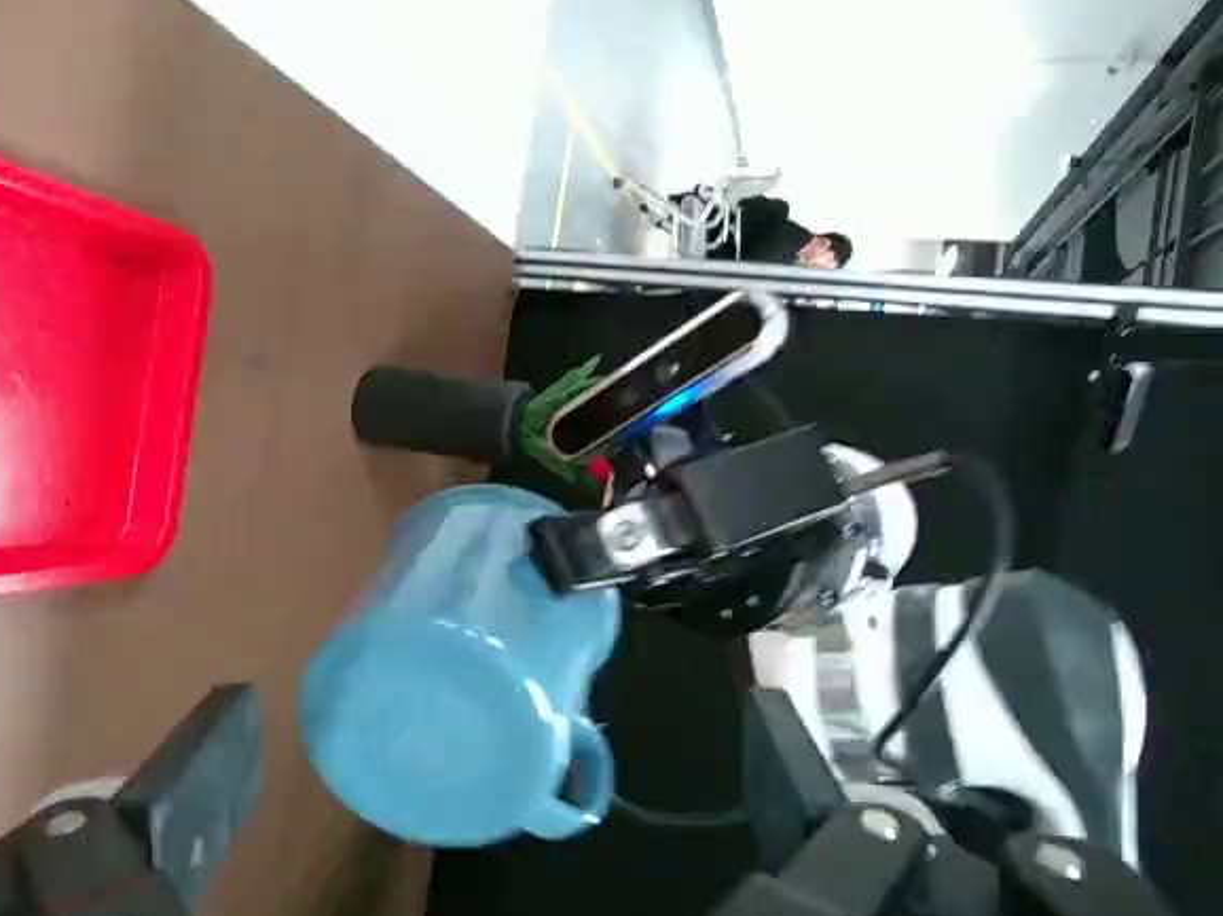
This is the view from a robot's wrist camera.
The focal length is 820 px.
[request] 4.5 cm wide hole, the blue cup pass or not
Write 1 for yes and 0 for no.
[reply] 0
[request] How far from the camera would you say the blue cup is?
[reply] 27.6 cm
